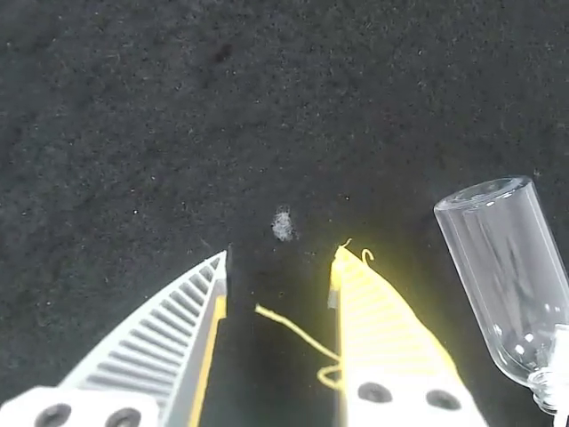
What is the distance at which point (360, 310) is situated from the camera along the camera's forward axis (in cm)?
10.6

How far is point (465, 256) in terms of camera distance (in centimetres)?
18.3

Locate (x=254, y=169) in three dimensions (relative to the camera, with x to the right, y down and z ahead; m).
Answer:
(-0.008, -0.016, 0.174)

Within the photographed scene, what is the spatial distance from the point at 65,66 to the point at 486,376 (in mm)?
238

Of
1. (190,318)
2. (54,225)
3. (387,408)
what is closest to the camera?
(387,408)

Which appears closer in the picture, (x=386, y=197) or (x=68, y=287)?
(x=68, y=287)

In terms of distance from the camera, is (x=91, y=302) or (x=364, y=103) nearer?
(x=91, y=302)

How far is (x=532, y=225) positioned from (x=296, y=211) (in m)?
0.099

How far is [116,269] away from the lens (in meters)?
0.158

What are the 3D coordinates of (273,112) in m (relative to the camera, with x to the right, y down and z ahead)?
(0.000, -0.042, 0.178)

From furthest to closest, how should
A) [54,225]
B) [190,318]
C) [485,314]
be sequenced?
[485,314] > [54,225] > [190,318]

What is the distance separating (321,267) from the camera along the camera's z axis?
0.180 metres

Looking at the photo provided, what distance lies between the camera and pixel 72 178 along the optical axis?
0.512 feet

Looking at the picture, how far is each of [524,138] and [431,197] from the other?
66 millimetres

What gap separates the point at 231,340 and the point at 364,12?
0.161 metres

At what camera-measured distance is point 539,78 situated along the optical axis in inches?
8.64

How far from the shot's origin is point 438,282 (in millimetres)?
197

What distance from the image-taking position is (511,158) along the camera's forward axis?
8.33 inches

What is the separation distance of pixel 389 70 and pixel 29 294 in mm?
181

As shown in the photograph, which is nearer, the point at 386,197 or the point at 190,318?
the point at 190,318

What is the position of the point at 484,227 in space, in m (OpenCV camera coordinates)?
(0.089, 0.008, 0.171)

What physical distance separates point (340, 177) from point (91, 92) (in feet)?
0.361

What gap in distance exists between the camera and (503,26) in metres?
0.215
